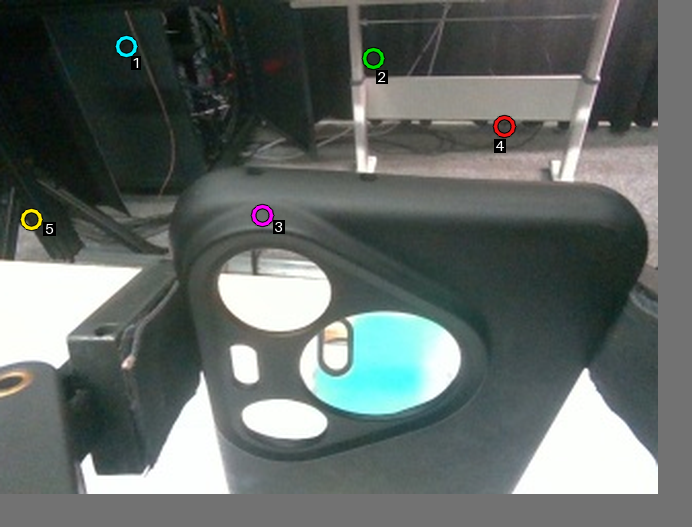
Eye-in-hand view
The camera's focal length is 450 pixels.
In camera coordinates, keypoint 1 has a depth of 4.0ft.
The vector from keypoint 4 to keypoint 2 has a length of 2.5ft.
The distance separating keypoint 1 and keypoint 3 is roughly 4.6ft.
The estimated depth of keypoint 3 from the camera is 0.2ft.
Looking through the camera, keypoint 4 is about 6.7ft away.
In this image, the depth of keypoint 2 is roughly 5.4ft.
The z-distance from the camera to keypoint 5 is 4.7ft.
